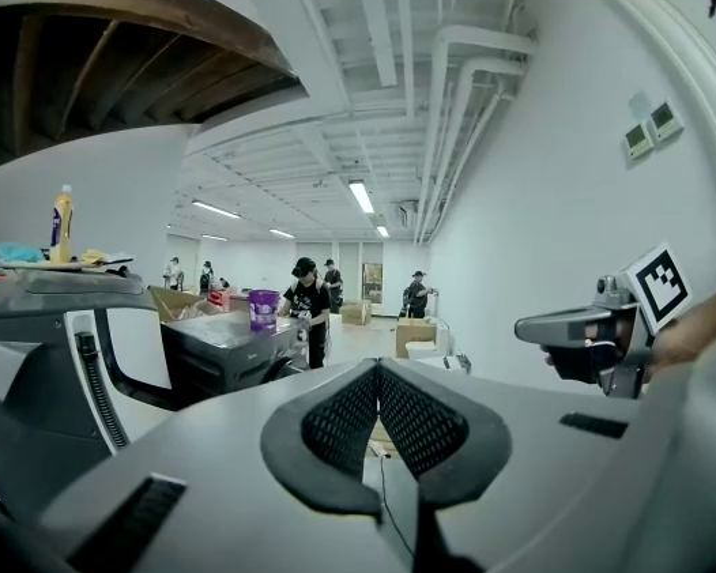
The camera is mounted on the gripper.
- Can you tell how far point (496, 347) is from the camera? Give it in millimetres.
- 1373 millimetres
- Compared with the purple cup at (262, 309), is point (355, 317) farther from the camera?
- yes
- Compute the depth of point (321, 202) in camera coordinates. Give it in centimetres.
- 400.8 centimetres
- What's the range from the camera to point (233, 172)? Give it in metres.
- 2.683 metres
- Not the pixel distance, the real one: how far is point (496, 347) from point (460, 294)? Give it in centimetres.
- 121.8 centimetres
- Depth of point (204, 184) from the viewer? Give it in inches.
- 116.5 inches
